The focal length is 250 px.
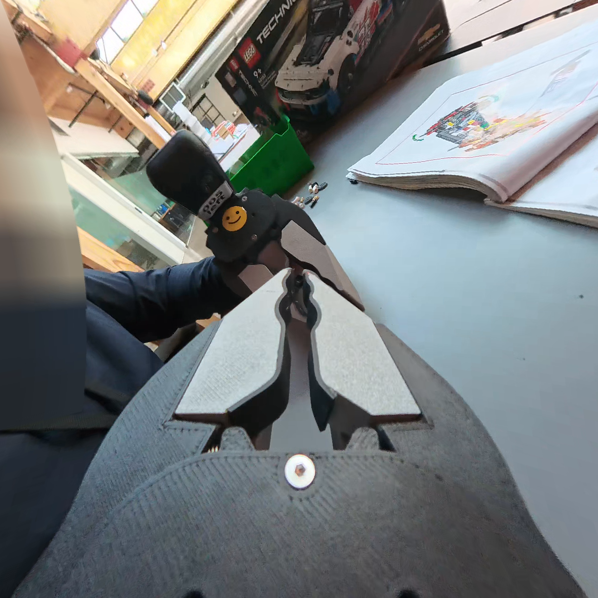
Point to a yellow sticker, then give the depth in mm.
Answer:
(234,218), 237 mm

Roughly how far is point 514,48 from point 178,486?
0.54 meters

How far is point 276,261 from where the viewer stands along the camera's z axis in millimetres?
255

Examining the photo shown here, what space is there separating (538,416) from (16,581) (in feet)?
1.09

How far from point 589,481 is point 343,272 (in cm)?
16.7

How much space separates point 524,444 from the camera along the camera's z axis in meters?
0.12

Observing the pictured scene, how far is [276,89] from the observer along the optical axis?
0.62 metres

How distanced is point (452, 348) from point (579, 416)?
0.06m

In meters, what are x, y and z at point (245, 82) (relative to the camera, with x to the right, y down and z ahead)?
(-0.130, -0.530, 0.614)

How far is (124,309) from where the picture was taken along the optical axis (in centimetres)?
40.1

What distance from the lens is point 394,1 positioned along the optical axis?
48.4 cm

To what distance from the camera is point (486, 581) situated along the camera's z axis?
38 mm

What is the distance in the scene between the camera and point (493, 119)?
0.806 ft

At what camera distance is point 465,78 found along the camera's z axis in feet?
1.11

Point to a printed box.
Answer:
(323,58)

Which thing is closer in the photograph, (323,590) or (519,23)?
(323,590)

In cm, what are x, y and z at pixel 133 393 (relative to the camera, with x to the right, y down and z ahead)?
(-19.2, 11.0, 29.2)

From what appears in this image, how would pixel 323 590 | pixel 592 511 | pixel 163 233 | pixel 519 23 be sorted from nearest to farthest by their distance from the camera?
pixel 323 590 → pixel 592 511 → pixel 519 23 → pixel 163 233

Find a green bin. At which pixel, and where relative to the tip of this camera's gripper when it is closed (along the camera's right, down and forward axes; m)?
(275,158), offset (-0.050, -0.282, 0.377)

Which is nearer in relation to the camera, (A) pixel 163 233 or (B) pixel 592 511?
(B) pixel 592 511
